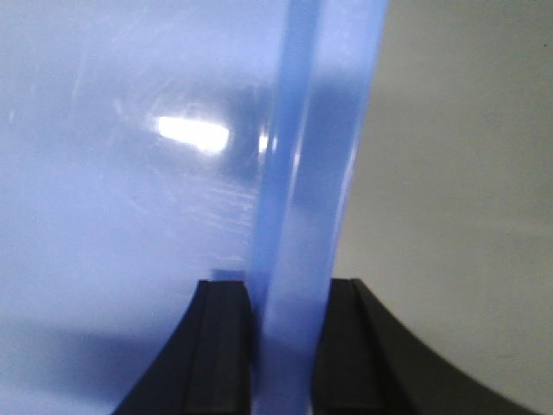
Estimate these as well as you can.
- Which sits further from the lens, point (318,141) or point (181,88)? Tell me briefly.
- Seen from the camera, of point (181,88) and point (318,141) the further one is point (181,88).
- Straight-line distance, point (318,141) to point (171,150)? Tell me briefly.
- The vector from point (318,141) to point (171,150) has a length of 62mm.
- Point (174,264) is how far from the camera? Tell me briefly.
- Measured from the camera, point (174,264) is 146mm away.
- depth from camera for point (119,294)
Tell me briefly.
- Looking through the camera, point (119,294) is about 144mm away.
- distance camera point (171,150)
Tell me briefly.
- Point (171,150) appears at a camera distance of 143mm.
